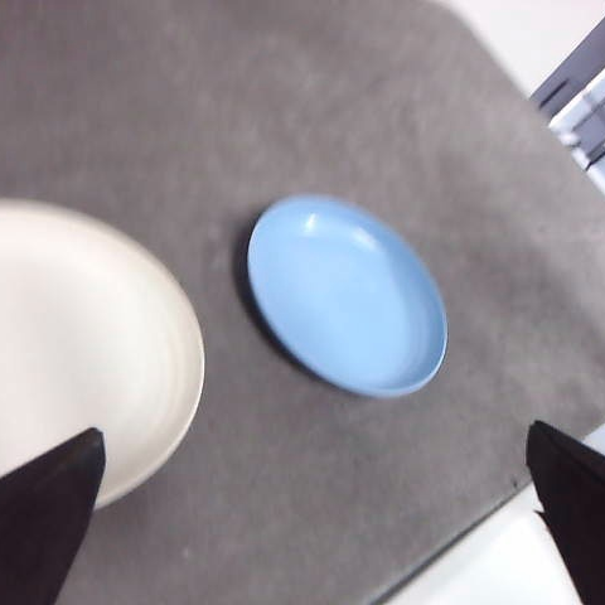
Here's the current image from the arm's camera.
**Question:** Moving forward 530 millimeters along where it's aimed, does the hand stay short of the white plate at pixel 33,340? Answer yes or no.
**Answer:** No.

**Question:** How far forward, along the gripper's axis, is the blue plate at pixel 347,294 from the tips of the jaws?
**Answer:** Around 37.7 centimeters.

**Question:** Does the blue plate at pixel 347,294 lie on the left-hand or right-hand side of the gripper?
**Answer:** Right.

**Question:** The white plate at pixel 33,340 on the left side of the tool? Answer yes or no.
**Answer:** Yes.

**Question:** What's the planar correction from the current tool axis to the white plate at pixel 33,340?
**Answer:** Left: 17.6 centimeters / down: 7.4 centimeters.

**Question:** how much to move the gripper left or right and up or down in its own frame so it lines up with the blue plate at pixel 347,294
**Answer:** Right: 2.5 centimeters / down: 10.1 centimeters.

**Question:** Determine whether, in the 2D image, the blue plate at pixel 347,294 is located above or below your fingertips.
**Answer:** Above.

